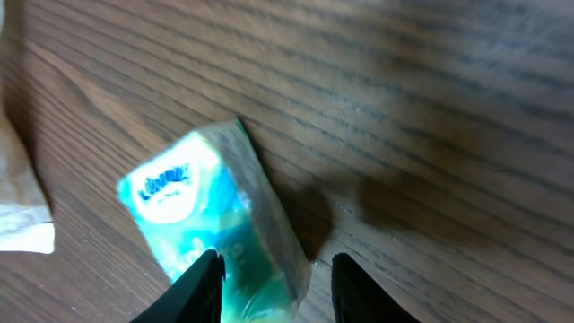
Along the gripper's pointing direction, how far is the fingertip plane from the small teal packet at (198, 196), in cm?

Approximately 1.2cm.

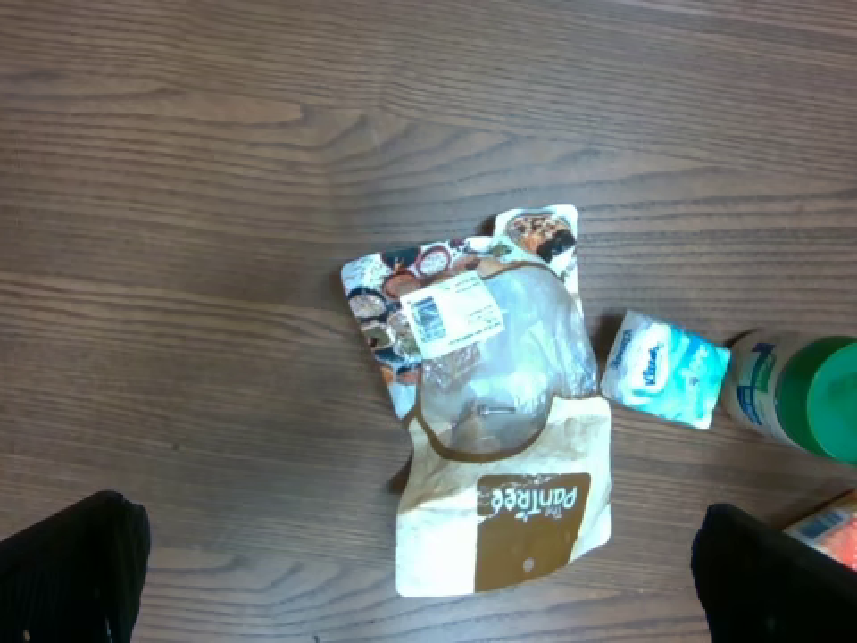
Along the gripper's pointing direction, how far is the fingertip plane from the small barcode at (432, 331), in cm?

Approximately 21.1cm.

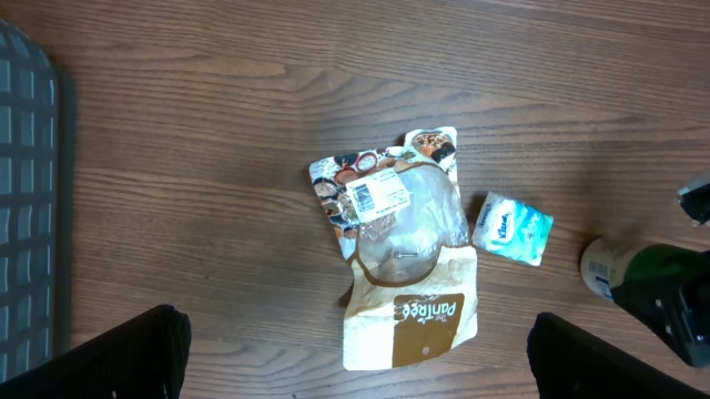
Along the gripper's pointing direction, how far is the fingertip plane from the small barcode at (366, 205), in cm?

Approximately 21.0cm.

